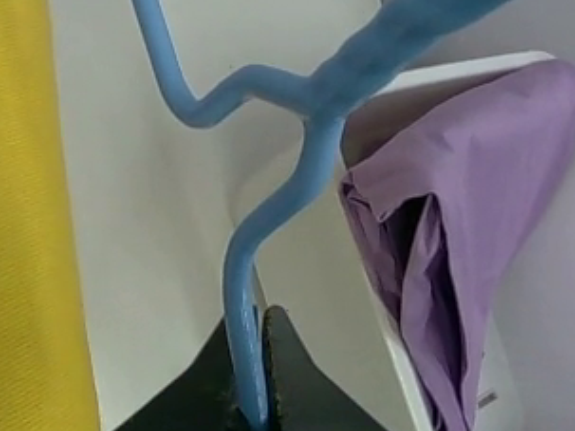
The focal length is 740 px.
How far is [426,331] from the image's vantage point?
0.435 meters

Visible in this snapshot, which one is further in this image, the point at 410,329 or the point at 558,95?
the point at 558,95

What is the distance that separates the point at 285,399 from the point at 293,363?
0.054 ft

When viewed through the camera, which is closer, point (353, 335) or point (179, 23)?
point (353, 335)

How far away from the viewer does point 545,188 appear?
1.909 feet

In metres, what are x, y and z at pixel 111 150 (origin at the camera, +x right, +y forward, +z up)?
(-0.132, 0.550, 0.048)

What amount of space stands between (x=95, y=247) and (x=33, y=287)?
13.24 inches

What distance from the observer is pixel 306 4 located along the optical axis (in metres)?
0.697

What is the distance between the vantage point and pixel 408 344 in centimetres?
43.6

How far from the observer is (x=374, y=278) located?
44.0cm

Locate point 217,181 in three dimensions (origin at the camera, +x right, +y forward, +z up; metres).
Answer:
(-0.057, 0.596, 0.027)

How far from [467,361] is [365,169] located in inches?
5.33

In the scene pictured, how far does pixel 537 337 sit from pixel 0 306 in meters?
0.567

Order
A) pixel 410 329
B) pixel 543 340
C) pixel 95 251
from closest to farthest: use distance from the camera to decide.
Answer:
pixel 410 329 < pixel 95 251 < pixel 543 340

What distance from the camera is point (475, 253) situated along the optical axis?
18.80 inches

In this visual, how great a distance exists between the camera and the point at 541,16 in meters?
0.674

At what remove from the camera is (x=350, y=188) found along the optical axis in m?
0.411
